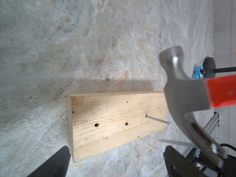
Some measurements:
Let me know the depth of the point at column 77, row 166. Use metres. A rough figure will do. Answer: 0.15 m.
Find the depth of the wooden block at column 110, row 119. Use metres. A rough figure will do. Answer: 0.14 m.
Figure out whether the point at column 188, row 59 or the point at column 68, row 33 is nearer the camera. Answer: The point at column 68, row 33.
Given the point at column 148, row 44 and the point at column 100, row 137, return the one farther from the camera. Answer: The point at column 148, row 44.
